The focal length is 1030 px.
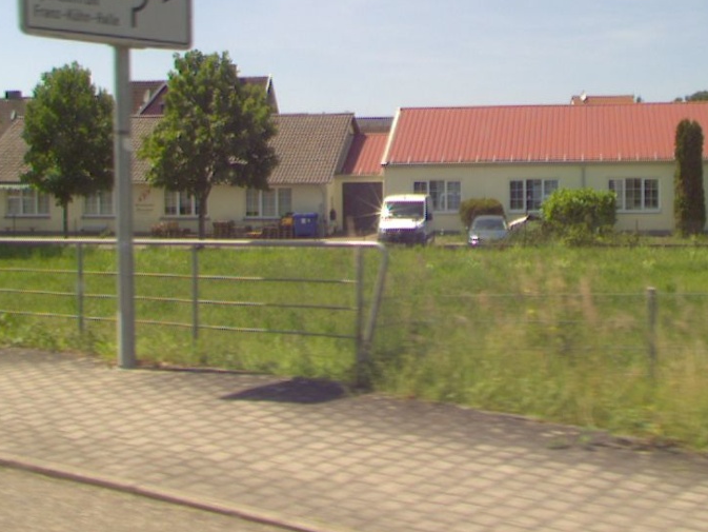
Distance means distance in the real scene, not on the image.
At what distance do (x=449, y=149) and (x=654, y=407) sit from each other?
4763 centimetres

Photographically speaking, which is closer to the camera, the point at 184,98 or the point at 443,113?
the point at 184,98

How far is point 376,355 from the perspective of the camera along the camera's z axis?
7.86 m

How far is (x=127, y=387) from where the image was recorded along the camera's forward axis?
25.4 ft

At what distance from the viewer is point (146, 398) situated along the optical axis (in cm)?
738

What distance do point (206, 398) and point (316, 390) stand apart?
30.7 inches

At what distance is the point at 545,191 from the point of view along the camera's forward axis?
52494 millimetres

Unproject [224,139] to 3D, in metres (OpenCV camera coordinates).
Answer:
(-5.26, -5.00, 42.35)

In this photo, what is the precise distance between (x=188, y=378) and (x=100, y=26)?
271 centimetres

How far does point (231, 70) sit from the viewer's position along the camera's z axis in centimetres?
4496

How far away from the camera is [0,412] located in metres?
7.16

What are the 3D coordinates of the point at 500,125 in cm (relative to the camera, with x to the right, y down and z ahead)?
(805, -737, 5582)

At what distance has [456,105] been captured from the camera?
58273 mm

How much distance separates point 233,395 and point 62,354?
2.63 m

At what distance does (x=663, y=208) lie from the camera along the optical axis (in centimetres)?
5120

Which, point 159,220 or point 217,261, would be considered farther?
point 159,220

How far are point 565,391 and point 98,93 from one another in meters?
42.5

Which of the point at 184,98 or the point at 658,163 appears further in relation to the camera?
the point at 658,163

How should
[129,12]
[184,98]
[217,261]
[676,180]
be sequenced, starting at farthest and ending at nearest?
1. [676,180]
2. [184,98]
3. [217,261]
4. [129,12]

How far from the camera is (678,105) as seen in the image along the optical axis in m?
55.3

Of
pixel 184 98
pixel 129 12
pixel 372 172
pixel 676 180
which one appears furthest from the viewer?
pixel 372 172

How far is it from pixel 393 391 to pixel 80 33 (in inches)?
140

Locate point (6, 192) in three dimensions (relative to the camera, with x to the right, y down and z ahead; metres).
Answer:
(-19.37, -3.99, 58.65)
